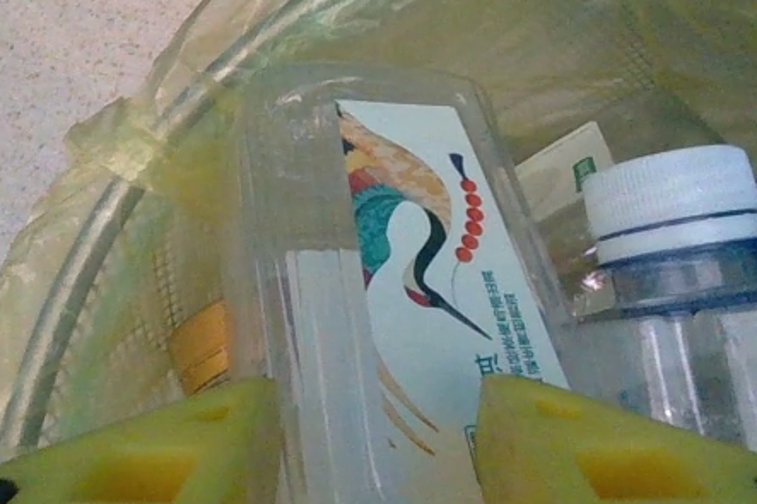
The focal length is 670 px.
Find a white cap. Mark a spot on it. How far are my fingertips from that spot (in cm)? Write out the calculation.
Where the fingertips would meet: at (379, 408), depth ~ 9.3 cm
White cap: at (687, 197), depth ~ 11.9 cm
Forward = object depth - fingertip depth = 11.9 - 9.3 = 2.6 cm
Right of the fingertips ~ 5.5 cm
Down from the fingertips ~ -2.8 cm
Total distance = sqrt(forward**2 + right**2 + down**2) = sqrt(2.6**2 + 5.5**2 + (-2.8)**2) = 6.7 cm
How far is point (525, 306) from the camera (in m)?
0.106
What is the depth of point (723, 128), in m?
0.202
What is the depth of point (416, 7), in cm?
16.1
